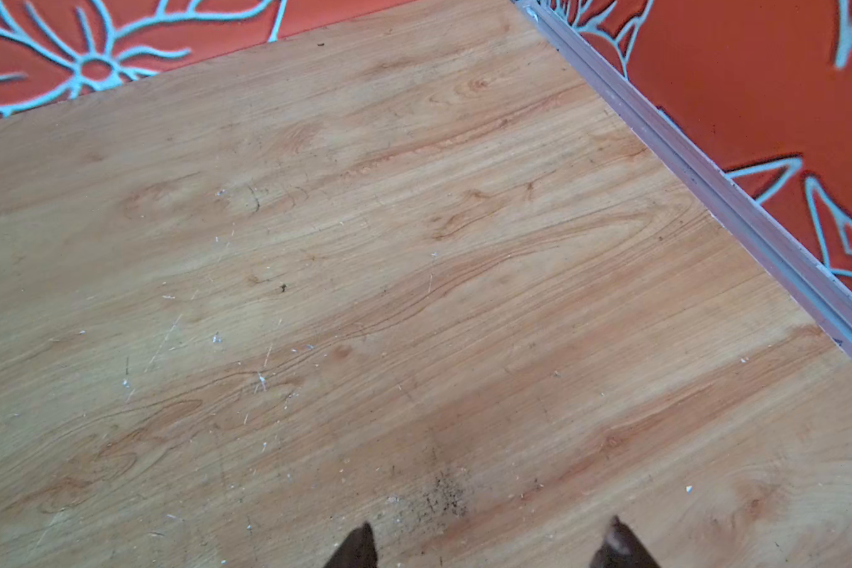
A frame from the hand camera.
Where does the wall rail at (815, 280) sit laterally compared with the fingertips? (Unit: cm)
25.2 cm to the right

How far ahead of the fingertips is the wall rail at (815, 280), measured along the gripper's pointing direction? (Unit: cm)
About 23.1 cm

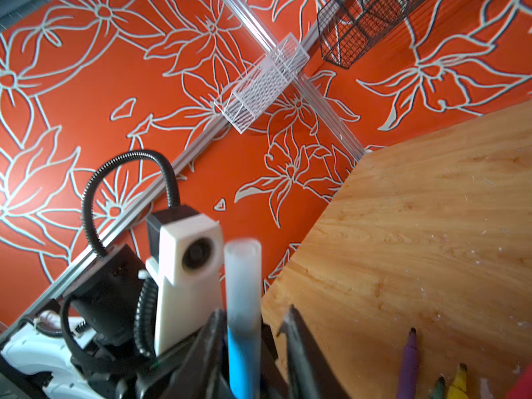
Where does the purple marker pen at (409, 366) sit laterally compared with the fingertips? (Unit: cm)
18.3 cm to the right

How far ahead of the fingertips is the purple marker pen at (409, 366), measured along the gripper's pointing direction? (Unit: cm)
About 8.4 cm

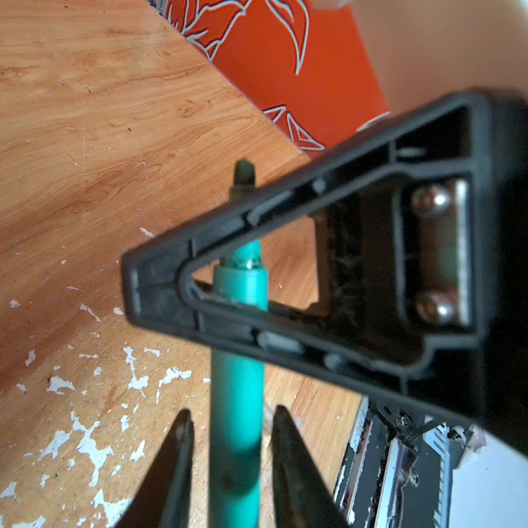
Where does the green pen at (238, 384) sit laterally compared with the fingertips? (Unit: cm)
0.4 cm to the right

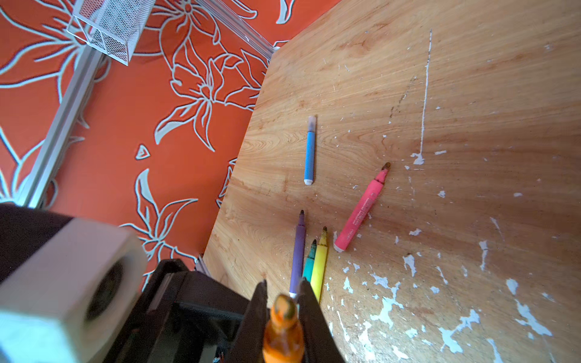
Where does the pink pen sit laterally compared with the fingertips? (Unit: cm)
10.1 cm to the right

